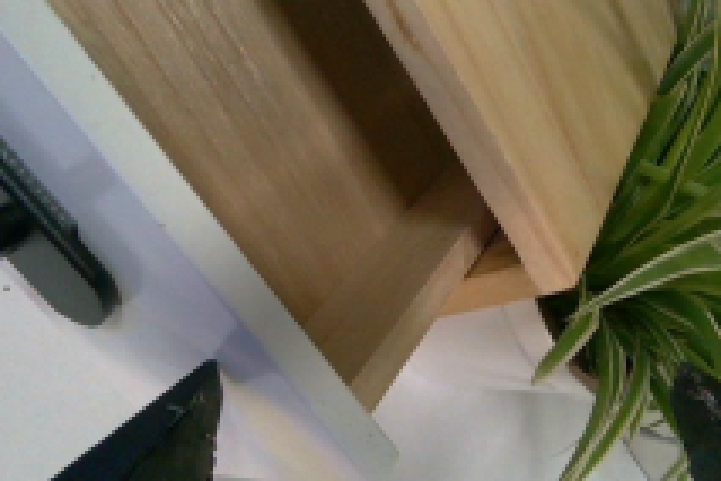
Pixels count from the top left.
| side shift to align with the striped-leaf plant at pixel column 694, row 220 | Right: 12.2 cm. |
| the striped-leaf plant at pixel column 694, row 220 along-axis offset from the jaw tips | 13.5 cm. |
